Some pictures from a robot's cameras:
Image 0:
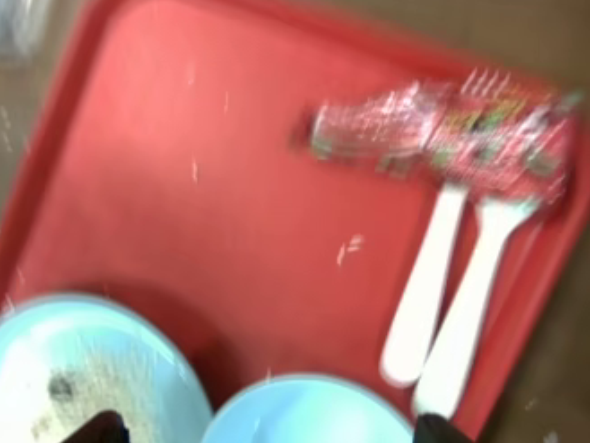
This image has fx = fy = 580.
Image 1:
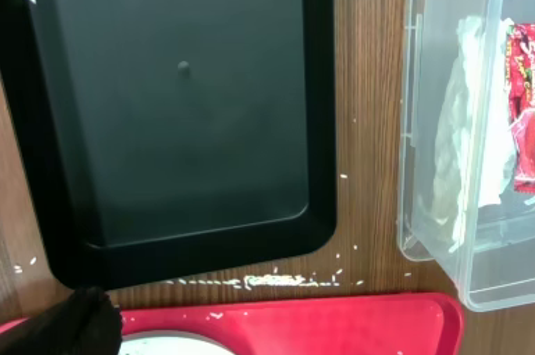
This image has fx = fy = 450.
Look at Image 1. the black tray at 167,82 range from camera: 11.7 inches
